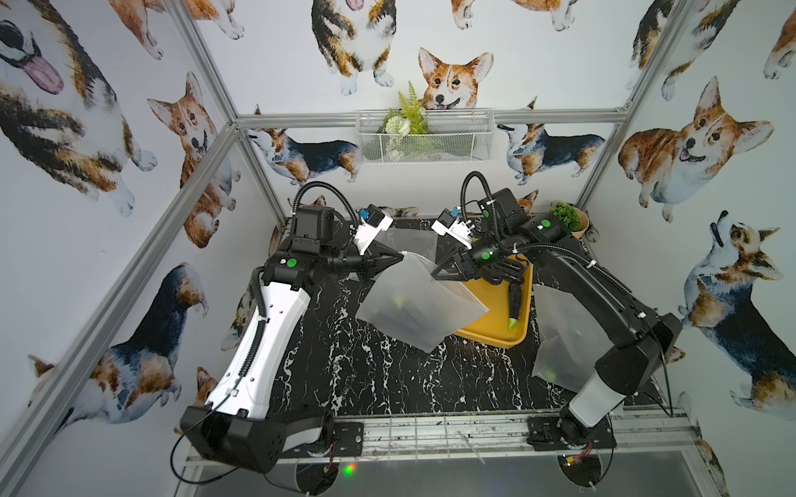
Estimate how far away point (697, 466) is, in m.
0.720
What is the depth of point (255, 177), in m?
1.071
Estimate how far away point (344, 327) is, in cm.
94.5
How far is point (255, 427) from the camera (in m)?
0.379
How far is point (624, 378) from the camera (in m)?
0.466
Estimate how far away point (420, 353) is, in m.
0.886
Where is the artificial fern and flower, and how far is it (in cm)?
(410, 118), 83.3 cm
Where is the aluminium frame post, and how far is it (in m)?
(92, 332), 0.498 m
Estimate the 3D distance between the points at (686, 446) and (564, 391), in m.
0.287
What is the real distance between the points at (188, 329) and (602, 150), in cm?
132.6
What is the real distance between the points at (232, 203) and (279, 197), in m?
0.280
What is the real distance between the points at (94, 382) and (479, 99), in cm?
107.2
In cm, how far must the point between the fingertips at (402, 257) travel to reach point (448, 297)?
13.0
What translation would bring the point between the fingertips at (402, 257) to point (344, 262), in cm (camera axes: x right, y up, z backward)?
-10.4, -0.6, 8.6
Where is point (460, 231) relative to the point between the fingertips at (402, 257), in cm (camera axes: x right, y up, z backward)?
12.1, 5.6, 3.4
